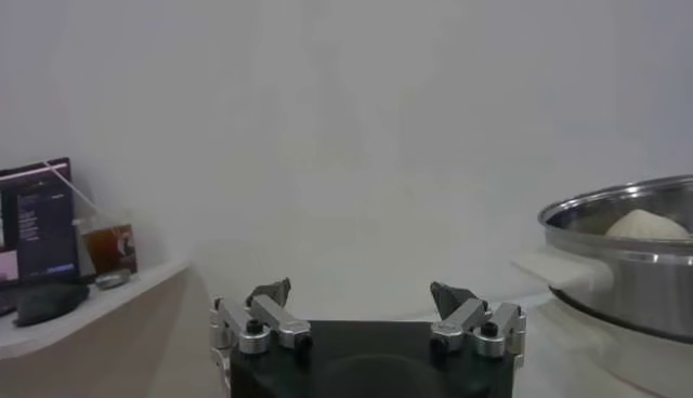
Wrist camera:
What depth would a depth sensor at the camera report for the point at (62, 142)?
72.5 centimeters

What depth would a depth sensor at the camera report for the point at (165, 29)?
68.9 centimeters

What depth would a depth sensor at the camera report for the point at (392, 155)?
69.4 centimeters

What depth would a depth sensor at the camera report for the point at (380, 238)?
71.5 centimeters

What depth would a depth sensor at the camera report for the point at (665, 342)?
26.2 centimeters

What depth would a depth sensor at the camera report for the point at (175, 212)?
72.8 centimeters

What's the 3D distance the point at (665, 342) to the point at (62, 142)?
97.1 centimeters

